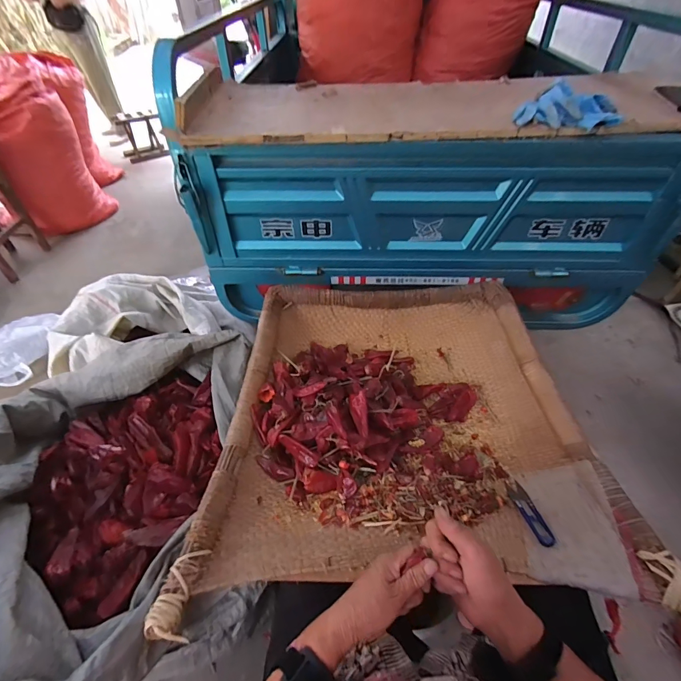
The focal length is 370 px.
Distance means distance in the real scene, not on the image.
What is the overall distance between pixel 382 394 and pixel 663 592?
1.593ft

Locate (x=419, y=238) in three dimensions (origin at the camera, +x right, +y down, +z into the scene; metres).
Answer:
(0.192, -0.241, 0.916)

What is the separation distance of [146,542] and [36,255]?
2219 mm

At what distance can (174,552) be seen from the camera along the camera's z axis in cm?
50.8

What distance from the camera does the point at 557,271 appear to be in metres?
0.952

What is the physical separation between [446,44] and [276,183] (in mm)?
1208

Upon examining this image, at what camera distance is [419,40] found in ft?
5.163

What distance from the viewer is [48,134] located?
1.860 metres

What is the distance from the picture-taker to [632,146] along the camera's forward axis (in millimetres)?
781

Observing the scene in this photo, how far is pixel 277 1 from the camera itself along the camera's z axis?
177.1 centimetres

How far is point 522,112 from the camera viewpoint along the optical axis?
77.2 centimetres

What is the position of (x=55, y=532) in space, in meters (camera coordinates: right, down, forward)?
(-0.455, 0.309, 0.583)

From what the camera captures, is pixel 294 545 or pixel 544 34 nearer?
pixel 294 545

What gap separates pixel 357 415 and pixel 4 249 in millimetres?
2348

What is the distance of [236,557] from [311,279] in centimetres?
69.6

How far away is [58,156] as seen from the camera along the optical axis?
1.936 meters

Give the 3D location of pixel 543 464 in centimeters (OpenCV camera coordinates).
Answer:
(35.3, 21.7, 64.3)

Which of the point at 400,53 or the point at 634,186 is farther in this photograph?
the point at 400,53

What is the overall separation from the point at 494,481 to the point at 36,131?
7.857 feet

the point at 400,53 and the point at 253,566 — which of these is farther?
the point at 400,53

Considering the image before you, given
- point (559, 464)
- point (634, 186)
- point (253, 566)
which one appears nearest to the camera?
point (253, 566)

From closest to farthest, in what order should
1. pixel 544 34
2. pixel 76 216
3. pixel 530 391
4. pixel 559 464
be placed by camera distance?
1. pixel 559 464
2. pixel 530 391
3. pixel 544 34
4. pixel 76 216

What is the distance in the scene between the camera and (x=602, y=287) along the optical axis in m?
0.989
